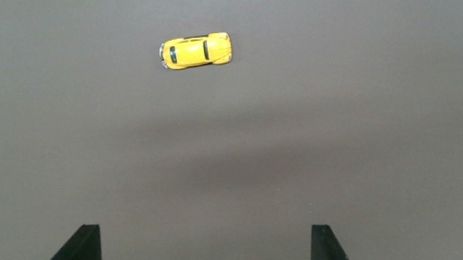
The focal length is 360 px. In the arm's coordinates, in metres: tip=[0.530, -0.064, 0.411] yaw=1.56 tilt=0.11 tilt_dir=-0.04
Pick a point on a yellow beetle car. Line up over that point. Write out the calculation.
Yellow beetle car: at (181, 53)
Going straight down, the gripper lands at: (224, 82)
Error right in the image: about -0.063 m
Error up in the image: about 0.048 m
Image right, in the arm's axes = (cos(yaw), sin(yaw)) = (cos(1.56), sin(1.56)) = (0.011, 1.000)
Image up, in the arm's axes = (-sin(yaw), cos(yaw)) = (-1.000, 0.011)
Move = error right * image right + error up * image up = -0.063 * (0.011, 1.000) + 0.048 * (-1.000, 0.011) = (-0.049, -0.062) m
Target = tip + move = (0.530, -0.064) + (-0.049, -0.062) = (0.481, -0.126) m
Length of the move = sqrt((-0.049)^2 + (-0.062)^2) = 0.079 m
Lined up already (within 0.02 m)? 0.079 >= 0.02, so no
